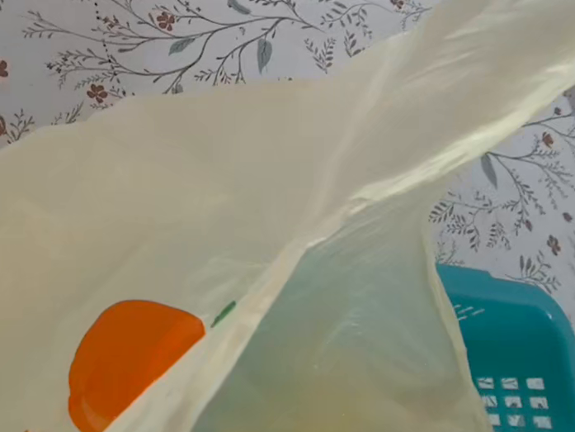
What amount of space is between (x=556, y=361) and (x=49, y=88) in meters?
0.356

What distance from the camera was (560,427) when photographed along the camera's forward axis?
410 millimetres

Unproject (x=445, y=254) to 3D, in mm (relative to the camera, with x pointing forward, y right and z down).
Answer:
(547, 120, 30)

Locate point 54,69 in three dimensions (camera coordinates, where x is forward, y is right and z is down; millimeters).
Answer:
(359, -159, -97)

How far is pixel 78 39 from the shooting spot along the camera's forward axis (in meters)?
0.377

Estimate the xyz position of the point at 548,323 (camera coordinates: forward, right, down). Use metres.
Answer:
(0.415, 0.145, 0.060)

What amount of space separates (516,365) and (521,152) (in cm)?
27.4

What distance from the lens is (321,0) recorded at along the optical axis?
539mm

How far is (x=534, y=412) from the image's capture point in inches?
16.48

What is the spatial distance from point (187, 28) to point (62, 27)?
0.347ft

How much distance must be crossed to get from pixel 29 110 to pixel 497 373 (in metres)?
0.349

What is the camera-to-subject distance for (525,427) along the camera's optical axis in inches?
16.57

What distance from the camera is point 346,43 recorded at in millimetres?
544

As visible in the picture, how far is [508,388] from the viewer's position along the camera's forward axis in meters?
0.432

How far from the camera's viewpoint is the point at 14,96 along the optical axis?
335 mm

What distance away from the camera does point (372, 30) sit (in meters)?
0.570
